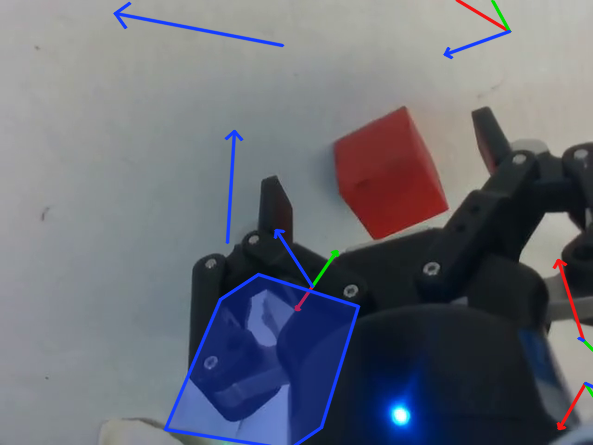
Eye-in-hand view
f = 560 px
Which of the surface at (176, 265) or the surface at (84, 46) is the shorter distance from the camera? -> surface at (84, 46)
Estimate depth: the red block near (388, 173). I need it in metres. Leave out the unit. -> 0.311
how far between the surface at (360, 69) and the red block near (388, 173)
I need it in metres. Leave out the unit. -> 0.063
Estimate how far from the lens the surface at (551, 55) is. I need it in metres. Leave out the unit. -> 0.319
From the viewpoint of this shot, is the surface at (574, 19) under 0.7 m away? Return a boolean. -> true
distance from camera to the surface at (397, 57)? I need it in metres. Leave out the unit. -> 0.317
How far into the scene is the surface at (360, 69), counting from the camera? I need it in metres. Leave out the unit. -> 0.322
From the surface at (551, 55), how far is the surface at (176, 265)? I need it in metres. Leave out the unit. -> 0.287
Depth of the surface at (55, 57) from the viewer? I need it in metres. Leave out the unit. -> 0.311
